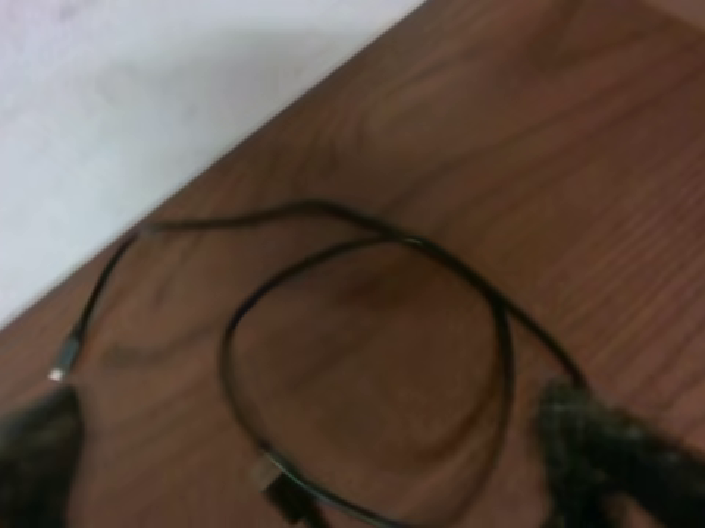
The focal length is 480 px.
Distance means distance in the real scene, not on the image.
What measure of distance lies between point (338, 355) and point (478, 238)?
0.100m

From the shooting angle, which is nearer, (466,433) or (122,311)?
(466,433)

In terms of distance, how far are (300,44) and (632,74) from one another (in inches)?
7.75

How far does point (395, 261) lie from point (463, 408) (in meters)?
0.084

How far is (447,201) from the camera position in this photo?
28.1 cm

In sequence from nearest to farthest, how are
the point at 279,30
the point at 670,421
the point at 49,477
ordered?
1. the point at 49,477
2. the point at 670,421
3. the point at 279,30

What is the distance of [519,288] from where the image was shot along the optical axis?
256 mm

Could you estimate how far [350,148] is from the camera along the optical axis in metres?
0.306

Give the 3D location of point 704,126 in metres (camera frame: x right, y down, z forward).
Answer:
(0.186, -0.073, 0.273)

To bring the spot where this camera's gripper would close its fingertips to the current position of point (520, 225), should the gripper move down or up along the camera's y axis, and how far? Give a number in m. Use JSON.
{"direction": "up", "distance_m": 0.055}

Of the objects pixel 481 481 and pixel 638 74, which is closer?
pixel 481 481

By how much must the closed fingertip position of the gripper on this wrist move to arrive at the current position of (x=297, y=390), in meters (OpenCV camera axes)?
(-0.019, 0.034, 0.159)

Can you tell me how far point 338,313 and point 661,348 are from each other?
0.154m

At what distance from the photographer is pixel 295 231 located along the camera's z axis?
290 mm

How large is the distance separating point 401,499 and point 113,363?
0.182 m

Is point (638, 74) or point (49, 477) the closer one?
point (49, 477)

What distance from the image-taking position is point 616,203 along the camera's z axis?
265 mm

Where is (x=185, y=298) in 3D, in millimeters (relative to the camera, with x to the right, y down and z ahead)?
(-103, 21, 285)

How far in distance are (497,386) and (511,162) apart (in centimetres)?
12.7

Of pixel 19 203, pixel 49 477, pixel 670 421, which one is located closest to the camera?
pixel 49 477

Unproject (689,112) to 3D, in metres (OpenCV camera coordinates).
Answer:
(0.181, -0.082, 0.277)

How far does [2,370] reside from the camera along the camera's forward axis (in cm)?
28.6

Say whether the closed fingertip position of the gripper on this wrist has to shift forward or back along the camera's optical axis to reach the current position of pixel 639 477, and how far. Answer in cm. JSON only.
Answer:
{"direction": "back", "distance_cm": 1.9}

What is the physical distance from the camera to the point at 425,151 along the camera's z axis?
0.295 m

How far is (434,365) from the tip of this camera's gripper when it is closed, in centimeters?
16.3

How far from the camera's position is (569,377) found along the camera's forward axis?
23.7 centimetres

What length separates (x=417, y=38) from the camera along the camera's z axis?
329 millimetres
